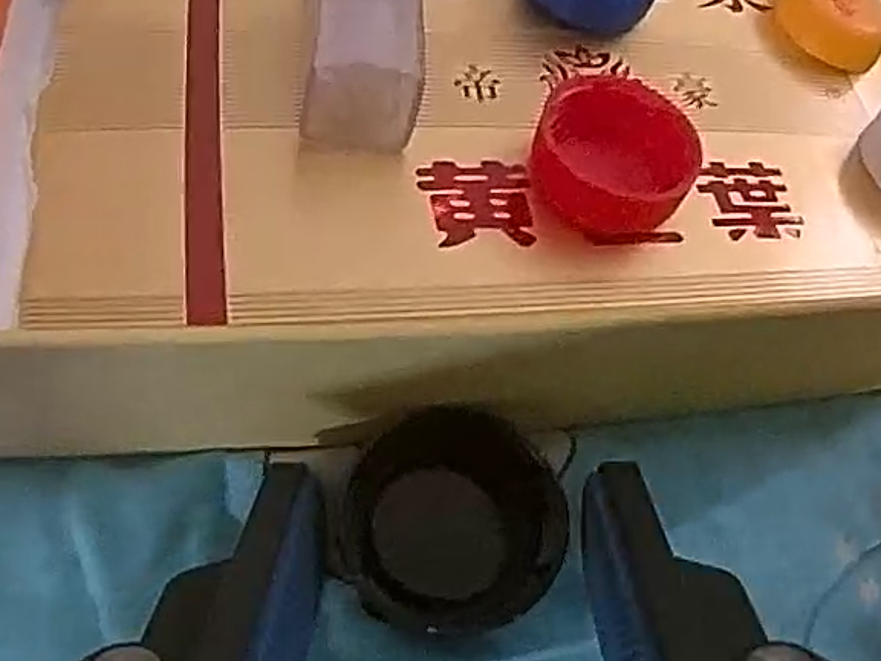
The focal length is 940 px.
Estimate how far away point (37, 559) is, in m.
0.11
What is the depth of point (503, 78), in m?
0.18
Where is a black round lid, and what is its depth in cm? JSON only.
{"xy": [450, 520], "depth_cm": 12.3}
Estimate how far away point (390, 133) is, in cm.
16.4
